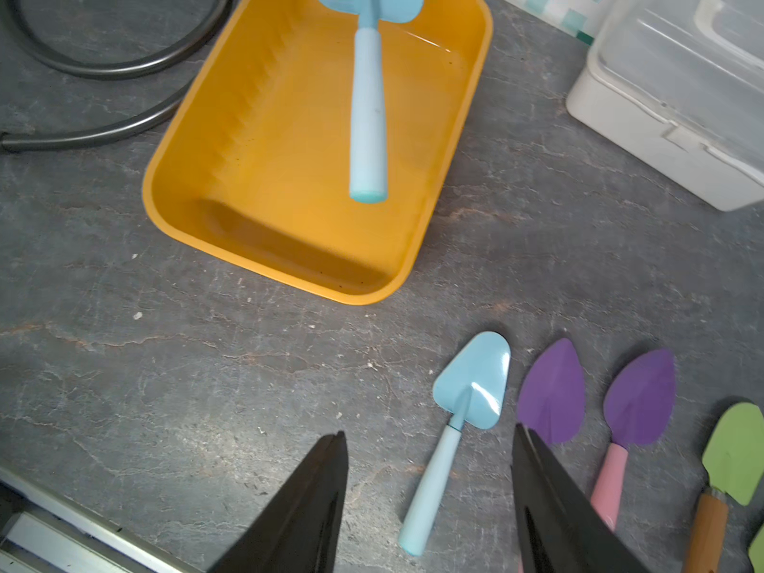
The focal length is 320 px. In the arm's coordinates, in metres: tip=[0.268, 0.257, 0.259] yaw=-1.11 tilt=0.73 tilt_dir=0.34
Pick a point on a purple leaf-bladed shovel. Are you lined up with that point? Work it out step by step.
Purple leaf-bladed shovel: pixel (638, 402)
Going straight down, the gripper lands at: (399, 396)
Error right in the image ≈ 0.261 m
Error up in the image ≈ -0.006 m
Image right, in the arm's axes = (cos(yaw), sin(yaw)) = (cos(-1.11), sin(-1.11)) = (0.445, -0.896)
Image up, in the arm's axes = (-sin(yaw), cos(yaw)) = (0.896, 0.445)
Move = error right · image right + error up · image up = 0.261 · (0.445, -0.896) + (-0.006) · (0.896, 0.445) = (0.111, -0.237) m
Target = tip + move = (0.268, 0.257) + (0.111, -0.237) = (0.379, 0.020) m
Length of the move = √(0.111² + (-0.237)²) = 0.262 m
Lined up (within 0.02 m)? 0.262 ≥ 0.02, so no
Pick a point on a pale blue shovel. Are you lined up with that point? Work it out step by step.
Pale blue shovel: pixel (365, 158)
Going straight down, the gripper lands at: (399, 396)
Error right in the image ≈ -0.030 m
Error up in the image ≈ 0.143 m
Image right, in the arm's axes = (cos(yaw), sin(yaw)) = (cos(-1.11), sin(-1.11)) = (0.445, -0.896)
Image up, in the arm's axes = (-sin(yaw), cos(yaw)) = (0.896, 0.445)
Move = error right · image right + error up · image up = -0.030 · (0.445, -0.896) + 0.143 · (0.896, 0.445) = (0.115, 0.091) m
Target = tip + move = (0.268, 0.257) + (0.115, 0.091) = (0.383, 0.348) m
Length of the move = √(0.115² + 0.091²) = 0.147 m
Lined up (within 0.02 m)? 0.147 ≥ 0.02, so no
